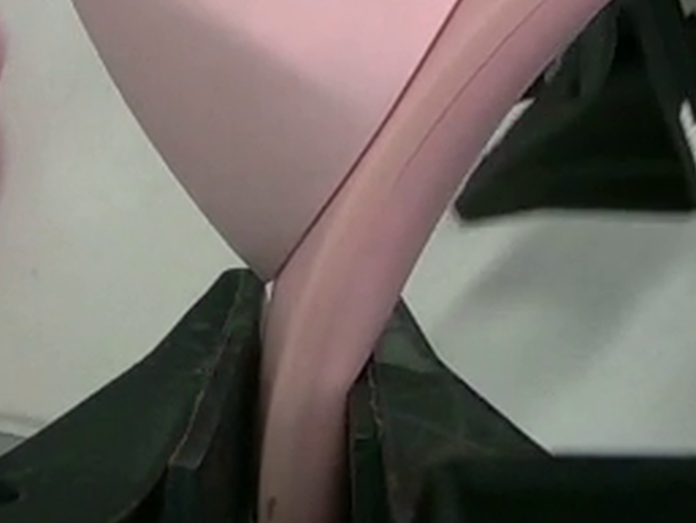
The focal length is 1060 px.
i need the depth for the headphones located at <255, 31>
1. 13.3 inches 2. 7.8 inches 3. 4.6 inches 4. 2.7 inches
3. 4.6 inches
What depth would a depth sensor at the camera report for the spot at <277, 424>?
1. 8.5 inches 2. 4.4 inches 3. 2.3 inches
2. 4.4 inches
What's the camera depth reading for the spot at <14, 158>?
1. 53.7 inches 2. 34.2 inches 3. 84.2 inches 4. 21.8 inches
4. 21.8 inches
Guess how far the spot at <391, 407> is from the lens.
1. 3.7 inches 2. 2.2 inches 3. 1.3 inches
1. 3.7 inches
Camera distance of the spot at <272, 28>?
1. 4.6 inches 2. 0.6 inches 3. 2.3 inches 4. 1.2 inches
1. 4.6 inches
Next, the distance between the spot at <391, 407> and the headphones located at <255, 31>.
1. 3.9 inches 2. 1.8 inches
2. 1.8 inches
